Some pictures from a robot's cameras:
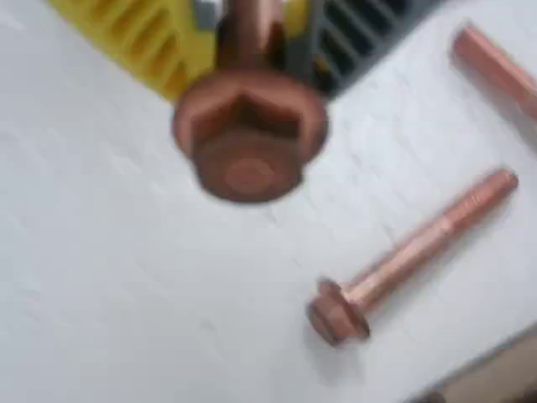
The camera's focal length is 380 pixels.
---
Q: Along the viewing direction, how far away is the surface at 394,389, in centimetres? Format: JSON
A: {"result_cm": 22.6}
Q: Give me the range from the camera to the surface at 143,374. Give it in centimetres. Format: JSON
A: {"result_cm": 25.4}
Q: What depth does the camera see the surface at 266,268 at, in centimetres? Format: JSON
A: {"result_cm": 22.9}
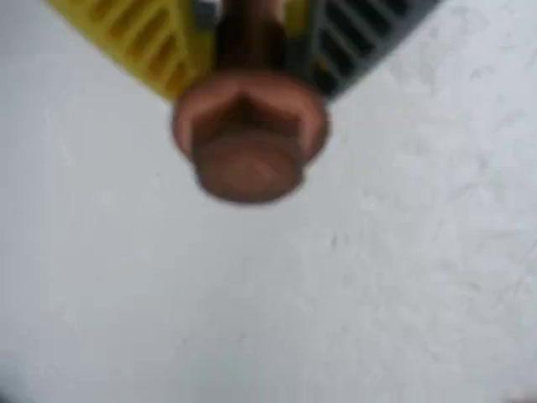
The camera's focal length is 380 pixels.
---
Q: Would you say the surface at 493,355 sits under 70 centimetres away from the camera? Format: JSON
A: {"result": true}
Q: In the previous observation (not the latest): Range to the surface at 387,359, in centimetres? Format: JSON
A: {"result_cm": 22.3}
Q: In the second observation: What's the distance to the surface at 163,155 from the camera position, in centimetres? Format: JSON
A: {"result_cm": 29.1}
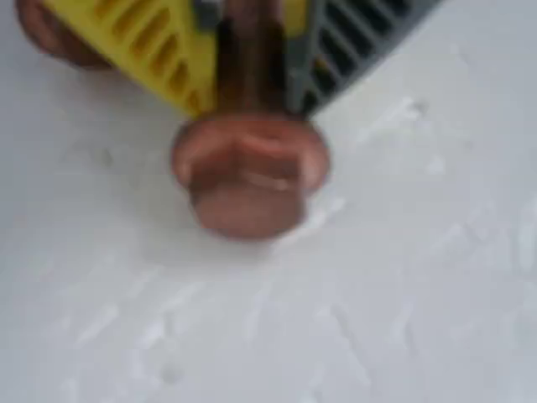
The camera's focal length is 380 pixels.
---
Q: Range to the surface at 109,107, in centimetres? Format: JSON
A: {"result_cm": 10.4}
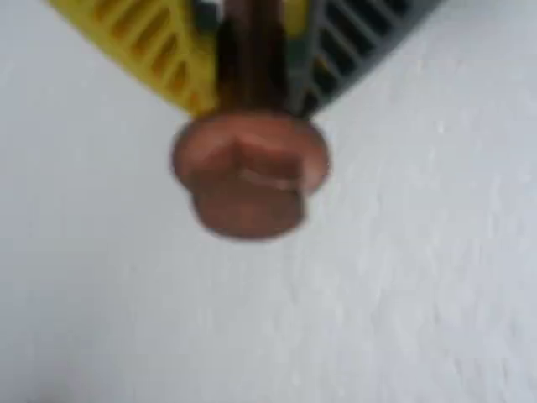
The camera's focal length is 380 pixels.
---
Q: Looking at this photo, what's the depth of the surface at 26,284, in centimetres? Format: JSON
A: {"result_cm": 25.9}
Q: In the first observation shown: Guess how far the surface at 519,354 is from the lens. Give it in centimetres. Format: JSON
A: {"result_cm": 21.0}
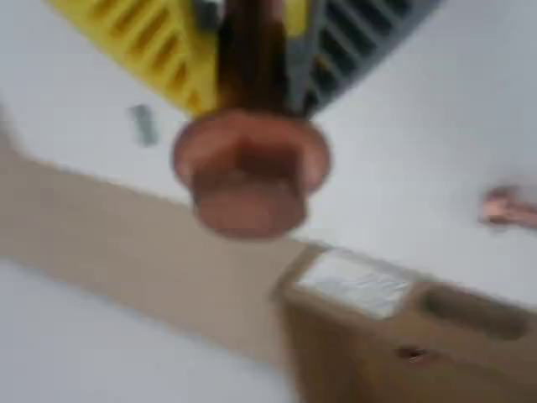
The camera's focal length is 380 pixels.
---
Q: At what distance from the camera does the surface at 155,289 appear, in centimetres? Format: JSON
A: {"result_cm": 31.3}
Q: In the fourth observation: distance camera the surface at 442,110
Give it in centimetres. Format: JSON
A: {"result_cm": 28.0}
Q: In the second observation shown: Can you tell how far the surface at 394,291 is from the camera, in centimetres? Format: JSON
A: {"result_cm": 27.7}
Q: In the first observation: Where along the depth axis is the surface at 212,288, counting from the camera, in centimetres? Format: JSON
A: {"result_cm": 23.7}
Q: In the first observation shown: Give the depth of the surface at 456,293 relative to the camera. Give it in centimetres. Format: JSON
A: {"result_cm": 21.3}
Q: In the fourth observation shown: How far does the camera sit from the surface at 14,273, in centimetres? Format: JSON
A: {"result_cm": 25.8}
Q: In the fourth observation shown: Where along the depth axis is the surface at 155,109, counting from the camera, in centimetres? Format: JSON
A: {"result_cm": 25.8}
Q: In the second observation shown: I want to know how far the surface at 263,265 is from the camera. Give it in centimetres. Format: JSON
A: {"result_cm": 27.9}
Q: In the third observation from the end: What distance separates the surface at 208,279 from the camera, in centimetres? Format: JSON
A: {"result_cm": 12.2}
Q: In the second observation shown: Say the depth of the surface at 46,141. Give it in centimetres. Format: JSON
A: {"result_cm": 29.4}
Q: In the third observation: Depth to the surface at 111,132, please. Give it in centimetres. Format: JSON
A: {"result_cm": 10.6}
